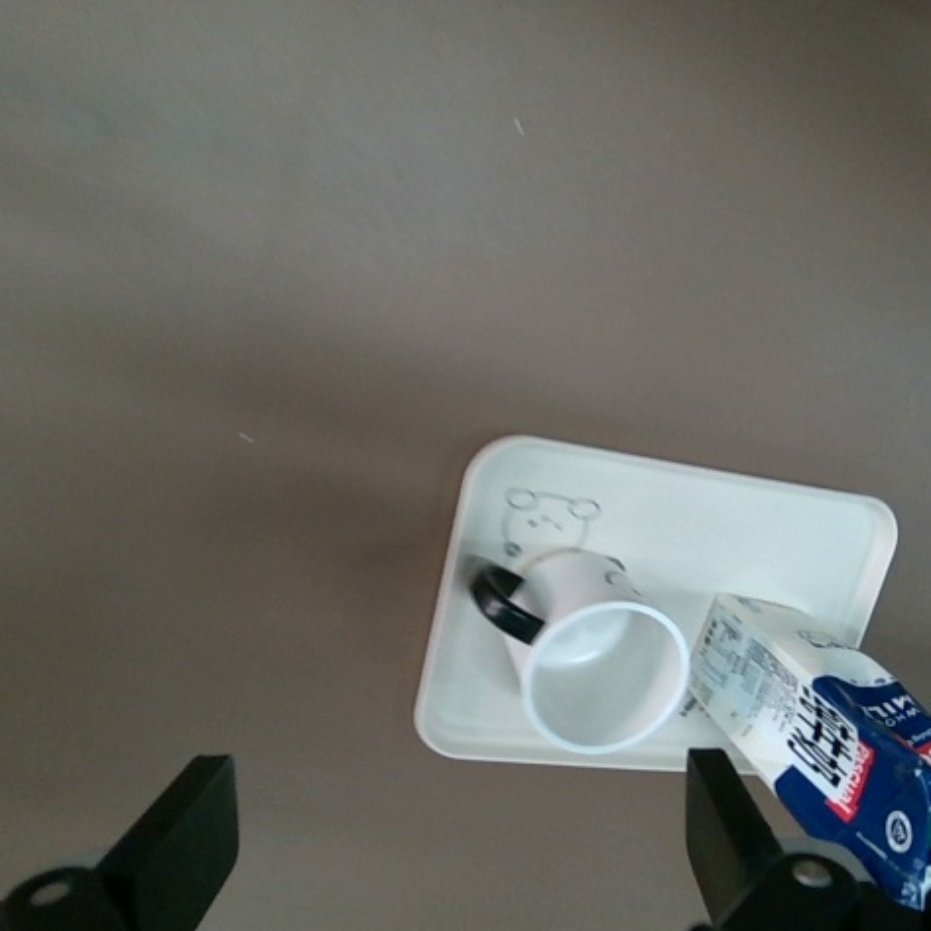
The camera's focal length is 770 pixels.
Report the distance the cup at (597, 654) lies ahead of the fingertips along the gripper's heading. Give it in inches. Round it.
Roughly 13in.
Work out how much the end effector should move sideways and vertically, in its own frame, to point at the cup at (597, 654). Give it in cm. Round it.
7cm right, 8cm down.
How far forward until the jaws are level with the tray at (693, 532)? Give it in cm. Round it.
Roughly 34cm.
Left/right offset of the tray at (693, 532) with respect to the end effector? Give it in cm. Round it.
13cm right.
